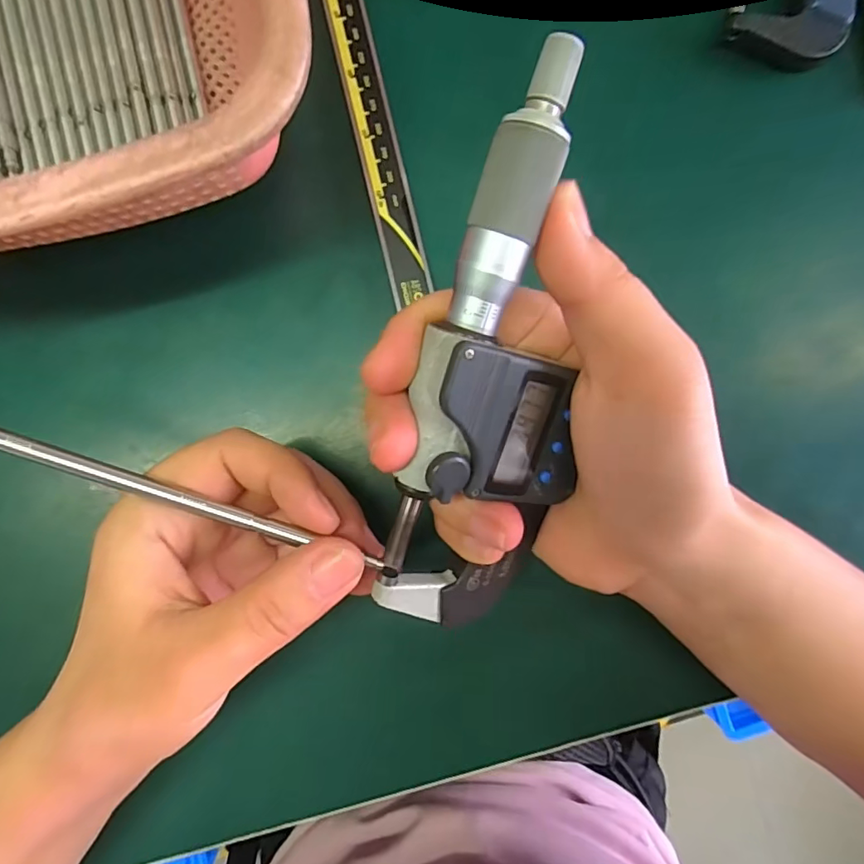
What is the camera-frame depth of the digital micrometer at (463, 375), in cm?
13.8
